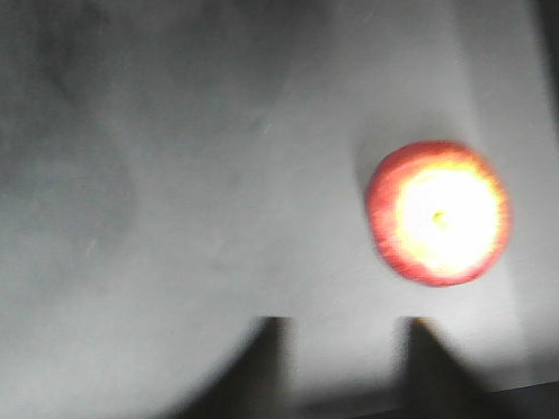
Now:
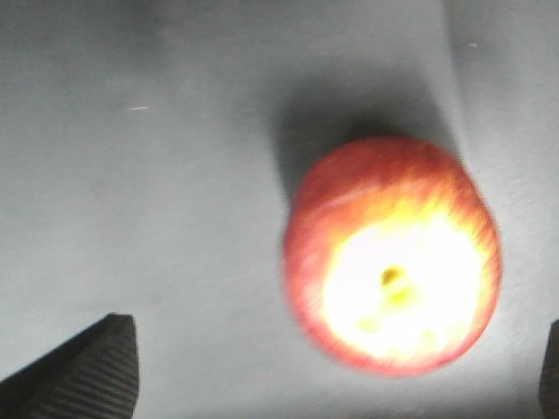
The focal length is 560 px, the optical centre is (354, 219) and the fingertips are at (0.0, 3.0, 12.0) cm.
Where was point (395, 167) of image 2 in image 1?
[440, 147]
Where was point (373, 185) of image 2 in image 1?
[427, 155]
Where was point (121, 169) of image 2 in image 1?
[252, 170]
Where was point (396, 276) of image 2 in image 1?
[441, 216]
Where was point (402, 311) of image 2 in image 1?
[446, 235]
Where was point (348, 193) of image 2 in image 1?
[411, 160]
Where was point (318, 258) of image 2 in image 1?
[393, 197]
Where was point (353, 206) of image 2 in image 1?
[414, 166]
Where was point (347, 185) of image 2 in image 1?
[410, 157]
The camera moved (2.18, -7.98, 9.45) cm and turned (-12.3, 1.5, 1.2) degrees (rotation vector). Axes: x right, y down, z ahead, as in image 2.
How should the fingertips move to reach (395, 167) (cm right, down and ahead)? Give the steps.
In image 1: (440, 147)
Lens distortion: small
Corrected for the turn = (440, 147) rotated by (12.3, -1.5, -1.2) degrees = (426, 18)
Parallax in y = 18 − 167 = -149 px
Pixels from centre = 18 − 219 = -201 px
Depth = (focal length × move down − pixels from centre × move ahead) ÷ parallax = (560 × (-7.98) − (-201) × 9.45) ÷ (-149) = (-4468.8 − (-1899.45)) ÷ (-149) = -2569.35 ÷ (-149) = 17.2 cm
Right of the camera = (x − centre x) × depth ÷ focal length = (395 − 354) × 17.2 ÷ 560 = 1.3 cm
Down from the camera = (y − centre y) × depth ÷ focal length = (167 − 219) × 17.2 ÷ 560 = -1.6 cm
From the fingertips = (right, down, depth) − fingertips = (1.3, -1.6, 17.2) − (0.0, 3.0, 12.0) = (1.3, -4.6, 5.2) cm
If I closed now, would that point be between the fingertips? no
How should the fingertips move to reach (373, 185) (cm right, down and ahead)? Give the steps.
In image 1: (427, 155)
Lens distortion: small
Corrected for the turn = (427, 155) rotated by (12.3, -1.5, -1.2) degrees = (413, 27)
Parallax in y = 27 − 185 = -158 px
Pixels from centre = 27 − 219 = -192 px
Depth = (focal length × move down − pixels from centre × move ahead) ÷ parallax = (560 × (-7.98) − (-192) × 9.45) ÷ (-158) = (-4468.8 − (-1814.4)) ÷ (-158) = -2654.4 ÷ (-158) = 16.8 cm
Right of the camera = (x − centre x) × depth ÷ focal length = (373 − 354) × 16.8 ÷ 560 = 0.6 cm
Down from the camera = (y − centre y) × depth ÷ focal length = (185 − 219) × 16.8 ÷ 560 = -1.0 cm
From the fingertips = (right, down, depth) − fingertips = (0.6, -1.0, 16.8) − (0.0, 3.0, 12.0) = (0.6, -4.0, 4.8) cm
If I closed now, would that point be between the fingertips? no
